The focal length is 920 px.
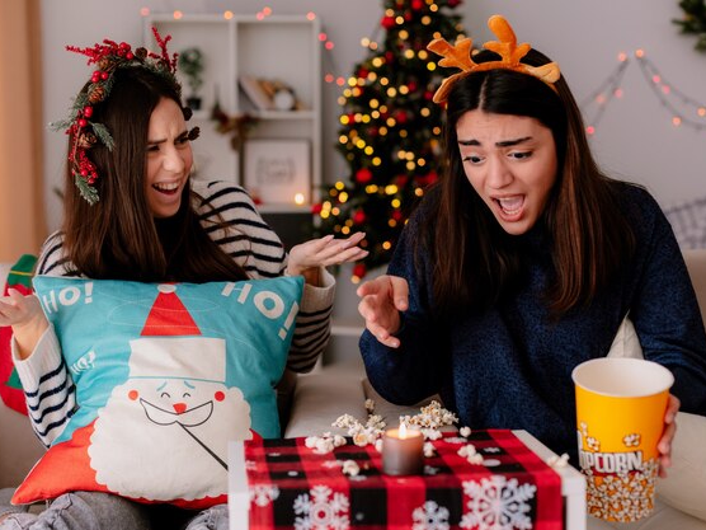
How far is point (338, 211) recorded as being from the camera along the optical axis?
13.3ft

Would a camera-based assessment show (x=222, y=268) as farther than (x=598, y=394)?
Yes

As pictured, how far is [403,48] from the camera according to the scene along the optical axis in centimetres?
399

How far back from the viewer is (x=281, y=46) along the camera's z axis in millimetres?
4541

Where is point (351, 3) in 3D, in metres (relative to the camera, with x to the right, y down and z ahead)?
(-0.01, -1.29, 4.55)

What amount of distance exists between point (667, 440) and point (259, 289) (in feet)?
2.70

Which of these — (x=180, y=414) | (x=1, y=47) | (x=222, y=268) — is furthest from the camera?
(x=1, y=47)

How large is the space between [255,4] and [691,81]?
7.02 feet

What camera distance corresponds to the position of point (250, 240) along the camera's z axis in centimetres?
195

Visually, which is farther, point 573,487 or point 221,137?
point 221,137

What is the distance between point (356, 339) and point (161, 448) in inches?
124

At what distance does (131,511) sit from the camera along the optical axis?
155 cm

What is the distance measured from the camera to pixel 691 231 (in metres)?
4.34

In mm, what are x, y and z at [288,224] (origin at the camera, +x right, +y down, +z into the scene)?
(-308, -195, 4432)

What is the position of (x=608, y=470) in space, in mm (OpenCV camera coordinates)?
(311, 250, 1127)

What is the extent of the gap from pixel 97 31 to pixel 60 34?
176 mm

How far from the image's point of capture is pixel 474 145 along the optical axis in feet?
5.04

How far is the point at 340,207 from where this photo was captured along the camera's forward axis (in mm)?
4109

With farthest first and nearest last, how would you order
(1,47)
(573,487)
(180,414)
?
(1,47) > (180,414) > (573,487)

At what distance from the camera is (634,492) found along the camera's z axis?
113cm

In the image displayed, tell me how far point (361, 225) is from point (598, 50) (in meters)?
1.52

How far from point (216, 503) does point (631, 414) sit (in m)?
0.78

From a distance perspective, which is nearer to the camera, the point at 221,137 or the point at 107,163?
the point at 107,163
